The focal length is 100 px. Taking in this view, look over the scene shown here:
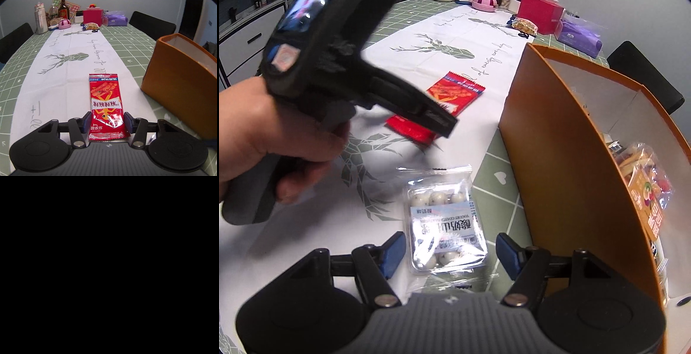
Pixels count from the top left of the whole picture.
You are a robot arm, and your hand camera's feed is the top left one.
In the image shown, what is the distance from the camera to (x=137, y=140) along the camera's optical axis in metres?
0.065

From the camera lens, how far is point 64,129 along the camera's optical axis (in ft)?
0.296

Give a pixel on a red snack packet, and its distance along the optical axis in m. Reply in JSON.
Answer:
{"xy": [105, 100], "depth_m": 0.169}

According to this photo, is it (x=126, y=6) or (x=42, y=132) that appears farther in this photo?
(x=126, y=6)

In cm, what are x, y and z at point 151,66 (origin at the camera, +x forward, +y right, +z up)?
(16.2, 7.4, 4.3)

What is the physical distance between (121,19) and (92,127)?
2.236 ft

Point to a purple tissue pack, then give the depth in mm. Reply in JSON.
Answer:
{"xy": [115, 20], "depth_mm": 547}

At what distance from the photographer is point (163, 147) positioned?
51 millimetres

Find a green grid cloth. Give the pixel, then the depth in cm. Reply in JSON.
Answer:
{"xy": [133, 44], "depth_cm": 37.5}

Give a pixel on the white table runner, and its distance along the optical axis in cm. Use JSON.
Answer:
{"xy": [56, 86], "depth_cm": 20.6}

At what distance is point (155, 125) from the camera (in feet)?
0.294

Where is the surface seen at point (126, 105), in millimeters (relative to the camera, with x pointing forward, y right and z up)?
(186, 33, -27)

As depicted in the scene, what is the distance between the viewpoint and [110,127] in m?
0.142

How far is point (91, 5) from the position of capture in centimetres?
47.6

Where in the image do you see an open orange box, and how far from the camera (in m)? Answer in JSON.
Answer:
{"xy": [176, 84], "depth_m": 0.141}

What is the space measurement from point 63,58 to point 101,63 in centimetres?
12.4

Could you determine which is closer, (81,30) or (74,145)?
(74,145)

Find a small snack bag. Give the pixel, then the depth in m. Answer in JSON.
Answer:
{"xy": [92, 26], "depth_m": 0.483}

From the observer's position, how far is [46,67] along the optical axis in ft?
0.827

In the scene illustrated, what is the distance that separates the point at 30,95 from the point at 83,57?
188 millimetres

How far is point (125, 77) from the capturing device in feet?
0.773

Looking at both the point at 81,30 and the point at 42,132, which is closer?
the point at 42,132

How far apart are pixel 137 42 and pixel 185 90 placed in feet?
1.116
